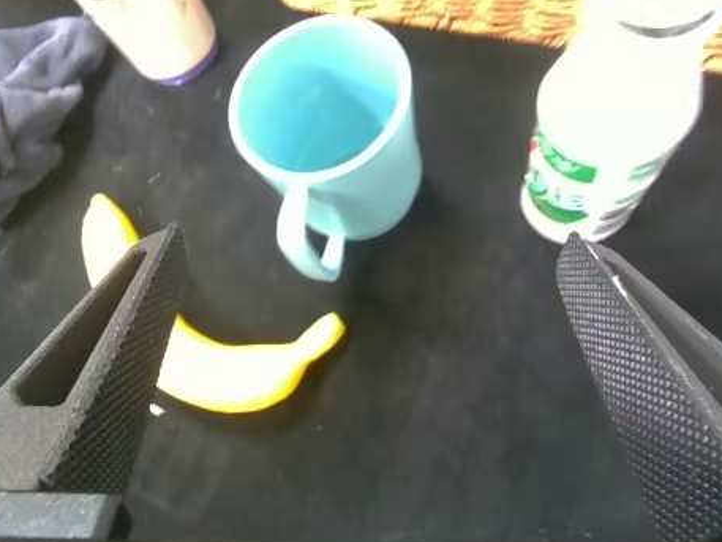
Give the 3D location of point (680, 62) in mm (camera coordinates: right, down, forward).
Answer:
(91, -59, 150)

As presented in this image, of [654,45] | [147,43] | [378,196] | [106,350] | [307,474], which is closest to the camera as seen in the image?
[106,350]

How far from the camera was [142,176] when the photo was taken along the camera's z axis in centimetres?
33.4

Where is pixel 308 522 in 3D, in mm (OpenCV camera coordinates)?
(-26, 125, 253)

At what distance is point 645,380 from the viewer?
9.2 centimetres

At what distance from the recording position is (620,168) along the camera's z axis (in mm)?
191

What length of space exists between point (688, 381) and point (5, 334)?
371 millimetres

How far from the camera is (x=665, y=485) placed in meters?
0.086

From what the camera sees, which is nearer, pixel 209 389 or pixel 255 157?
pixel 255 157

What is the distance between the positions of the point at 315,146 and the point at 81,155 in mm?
188

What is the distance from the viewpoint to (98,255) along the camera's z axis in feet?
0.962

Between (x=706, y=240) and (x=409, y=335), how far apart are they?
0.148m

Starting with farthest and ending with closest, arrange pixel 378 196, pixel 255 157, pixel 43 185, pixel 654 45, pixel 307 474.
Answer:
pixel 43 185 → pixel 307 474 → pixel 378 196 → pixel 255 157 → pixel 654 45

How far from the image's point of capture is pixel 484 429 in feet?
0.814

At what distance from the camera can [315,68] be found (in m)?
0.241

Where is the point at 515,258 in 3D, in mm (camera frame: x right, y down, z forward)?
(79, -6, 269)

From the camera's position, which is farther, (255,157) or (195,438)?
(195,438)

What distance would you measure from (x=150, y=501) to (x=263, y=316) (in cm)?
11.7

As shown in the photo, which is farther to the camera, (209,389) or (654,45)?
(209,389)

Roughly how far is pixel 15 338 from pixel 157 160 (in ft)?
0.486

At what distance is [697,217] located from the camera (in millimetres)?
256

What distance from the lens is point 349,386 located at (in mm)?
268

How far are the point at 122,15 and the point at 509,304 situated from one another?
27.2cm
